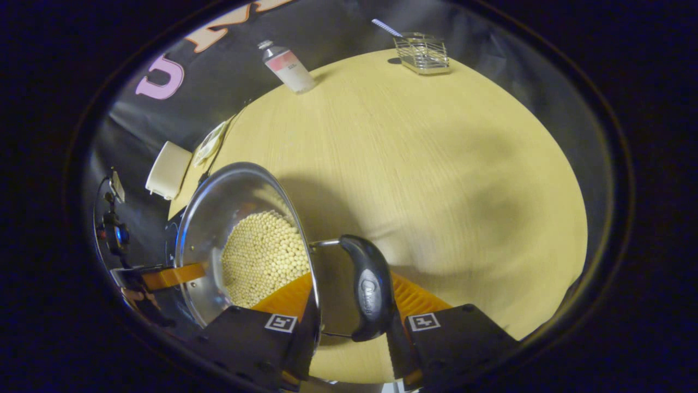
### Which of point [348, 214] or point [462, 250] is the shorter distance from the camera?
point [462, 250]

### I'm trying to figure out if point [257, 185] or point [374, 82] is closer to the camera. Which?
point [257, 185]

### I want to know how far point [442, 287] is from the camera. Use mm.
about 125 millimeters

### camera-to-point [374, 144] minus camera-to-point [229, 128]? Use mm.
about -224 millimeters

